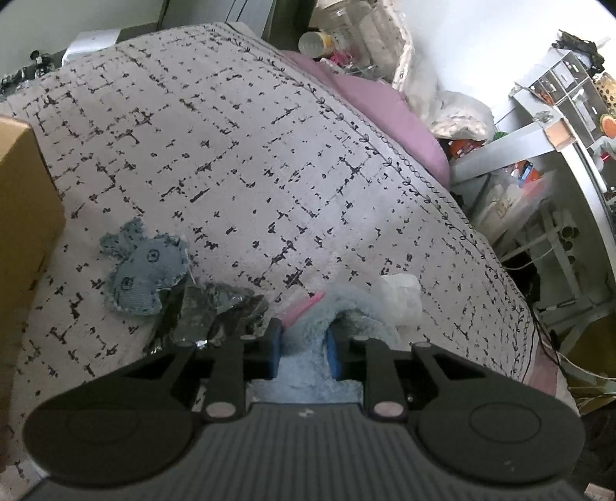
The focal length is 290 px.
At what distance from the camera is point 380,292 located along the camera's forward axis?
0.720 feet

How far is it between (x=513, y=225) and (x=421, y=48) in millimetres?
556

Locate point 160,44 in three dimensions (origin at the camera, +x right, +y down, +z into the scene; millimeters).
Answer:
(-184, -269, 254)

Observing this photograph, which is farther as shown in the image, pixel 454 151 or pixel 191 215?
pixel 454 151

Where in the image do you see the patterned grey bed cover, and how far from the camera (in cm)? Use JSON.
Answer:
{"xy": [250, 154], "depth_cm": 24.6}

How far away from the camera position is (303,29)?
0.44 meters

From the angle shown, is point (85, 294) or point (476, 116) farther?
point (476, 116)

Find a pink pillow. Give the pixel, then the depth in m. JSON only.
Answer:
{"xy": [385, 112], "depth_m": 0.414}

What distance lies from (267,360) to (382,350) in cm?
3.9

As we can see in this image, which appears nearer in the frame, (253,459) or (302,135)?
(253,459)

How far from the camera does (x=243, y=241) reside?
0.697 ft

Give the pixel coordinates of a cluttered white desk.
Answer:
(558,127)

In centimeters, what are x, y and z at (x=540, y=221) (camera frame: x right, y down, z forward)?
(71.0, -11.0, 64.2)

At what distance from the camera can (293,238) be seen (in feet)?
0.76

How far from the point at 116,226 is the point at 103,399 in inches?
6.21

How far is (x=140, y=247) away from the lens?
161 mm

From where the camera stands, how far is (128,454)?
38 mm

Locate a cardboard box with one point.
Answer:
[23, 216]

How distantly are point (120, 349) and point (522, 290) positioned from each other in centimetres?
101.1

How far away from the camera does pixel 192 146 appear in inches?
8.83

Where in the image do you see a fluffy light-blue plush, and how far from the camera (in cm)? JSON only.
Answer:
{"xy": [308, 339], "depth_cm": 12.8}

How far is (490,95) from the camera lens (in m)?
0.57
